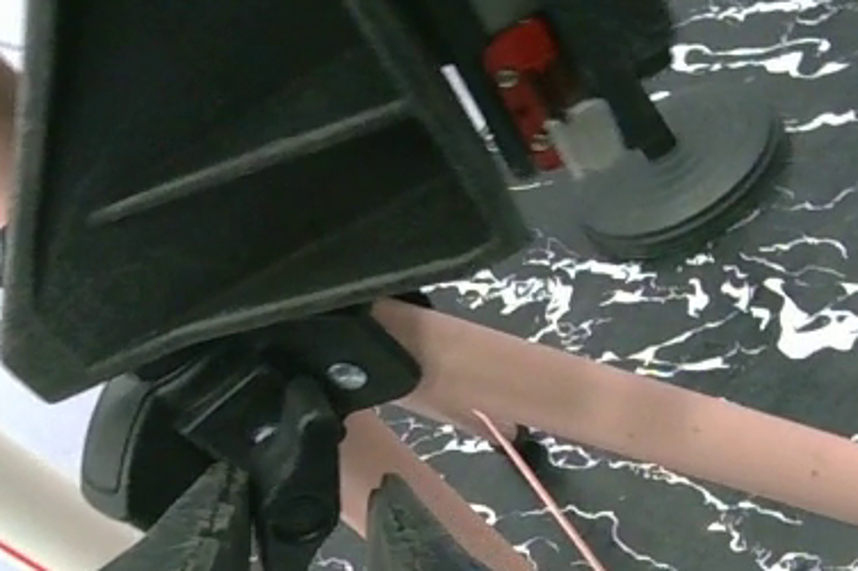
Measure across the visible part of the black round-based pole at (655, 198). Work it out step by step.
Actual size ≈ 10.7 cm
Opposite edges: (599, 252), (758, 102)
Size in pixels = √((758 - 599)² + (252 - 102)²) = 219 px
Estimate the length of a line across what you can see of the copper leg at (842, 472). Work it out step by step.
Actual size ≈ 1.3 cm
Opposite edges: (830, 515), (852, 441)
Size in pixels = √((852 - 830)² + (515 - 441)²) = 77 px
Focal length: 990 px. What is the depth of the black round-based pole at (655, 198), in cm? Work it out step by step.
Distance from the camera = focal length × actual size / size in pixels = 990 × 10.7 / 219 = 48.4 cm
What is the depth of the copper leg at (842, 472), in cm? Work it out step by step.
Distance from the camera = focal length × actual size / size in pixels = 990 × 1.3 / 77 = 16.7 cm
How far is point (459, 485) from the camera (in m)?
0.481
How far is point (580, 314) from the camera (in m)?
0.500
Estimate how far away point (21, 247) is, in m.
0.129
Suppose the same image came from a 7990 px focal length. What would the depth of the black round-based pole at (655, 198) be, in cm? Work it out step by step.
Distance from the camera = focal length × actual size / size in pixels = 7990 × 10.7 / 219 = 390.4 cm
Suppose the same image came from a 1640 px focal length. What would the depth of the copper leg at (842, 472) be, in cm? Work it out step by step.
Distance from the camera = focal length × actual size / size in pixels = 1640 × 1.3 / 77 = 27.7 cm
